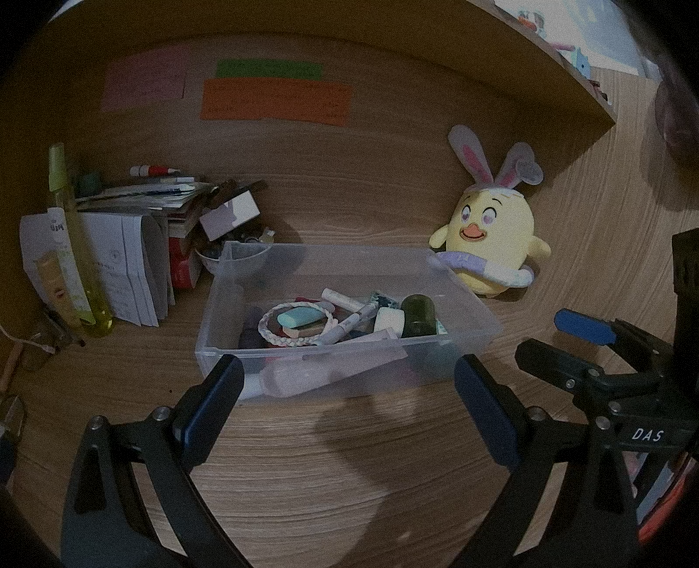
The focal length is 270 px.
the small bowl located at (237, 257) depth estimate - 28.6 cm.
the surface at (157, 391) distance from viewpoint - 18.6 cm.
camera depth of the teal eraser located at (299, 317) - 23.1 cm.
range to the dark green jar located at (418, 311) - 28.6 cm.
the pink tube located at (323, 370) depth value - 19.2 cm.
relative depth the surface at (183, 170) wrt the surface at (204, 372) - 14.7 cm.
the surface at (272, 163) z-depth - 34.3 cm.
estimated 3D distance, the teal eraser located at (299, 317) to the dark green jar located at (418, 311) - 13.1 cm.
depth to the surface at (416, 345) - 20.1 cm.
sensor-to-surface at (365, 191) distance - 40.3 cm.
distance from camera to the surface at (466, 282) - 38.0 cm.
